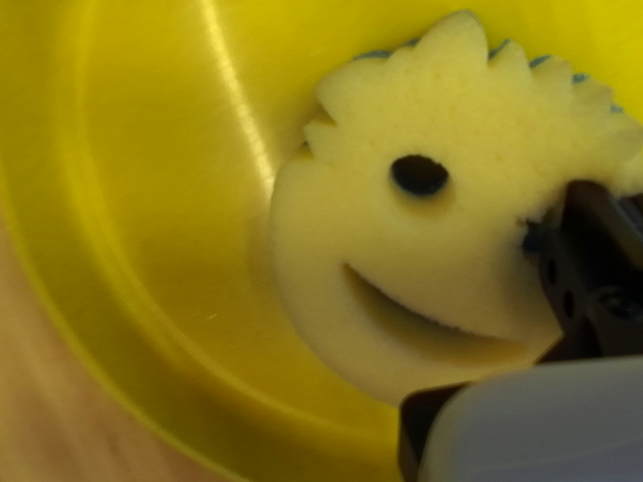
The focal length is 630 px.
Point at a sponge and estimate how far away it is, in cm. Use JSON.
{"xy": [442, 241], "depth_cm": 16.4}
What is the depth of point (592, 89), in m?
0.149
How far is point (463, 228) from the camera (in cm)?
16.2
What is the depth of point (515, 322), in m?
0.167
